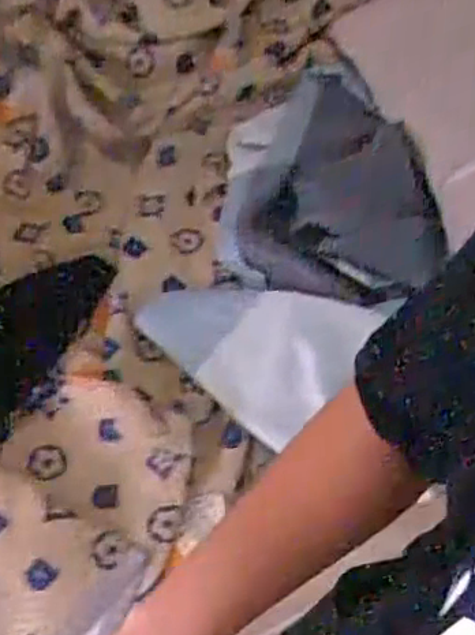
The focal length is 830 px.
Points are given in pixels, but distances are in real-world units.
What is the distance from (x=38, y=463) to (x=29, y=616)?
210 millimetres

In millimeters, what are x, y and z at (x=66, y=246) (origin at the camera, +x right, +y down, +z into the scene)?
(-278, -113, 1362)

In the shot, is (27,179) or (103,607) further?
(27,179)

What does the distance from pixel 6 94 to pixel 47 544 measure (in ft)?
2.741

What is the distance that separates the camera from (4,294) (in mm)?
1254

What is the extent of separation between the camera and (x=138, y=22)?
161.3 centimetres

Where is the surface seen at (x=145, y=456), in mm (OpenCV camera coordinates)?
(-130, 196, 1151)

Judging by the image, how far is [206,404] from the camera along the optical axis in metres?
1.195

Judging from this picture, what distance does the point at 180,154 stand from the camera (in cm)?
143.3

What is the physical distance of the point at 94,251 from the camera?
1.363m

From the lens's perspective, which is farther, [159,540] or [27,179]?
[27,179]

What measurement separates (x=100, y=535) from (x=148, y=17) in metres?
0.989

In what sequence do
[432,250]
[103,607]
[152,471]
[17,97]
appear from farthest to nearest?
[17,97] → [432,250] → [152,471] → [103,607]

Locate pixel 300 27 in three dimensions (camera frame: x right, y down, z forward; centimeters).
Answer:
(12.0, -54.4, 165.5)

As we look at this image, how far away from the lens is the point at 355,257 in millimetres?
1317

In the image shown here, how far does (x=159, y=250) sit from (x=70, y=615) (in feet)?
1.987

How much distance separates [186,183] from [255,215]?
0.155 metres

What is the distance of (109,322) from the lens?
1.251 metres

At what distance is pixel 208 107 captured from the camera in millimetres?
1453

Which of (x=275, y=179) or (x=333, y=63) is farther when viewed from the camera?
(x=333, y=63)

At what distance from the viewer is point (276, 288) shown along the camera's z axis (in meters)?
1.308

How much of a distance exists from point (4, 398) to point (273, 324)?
16.18 inches

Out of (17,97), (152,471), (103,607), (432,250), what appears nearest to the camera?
(103,607)
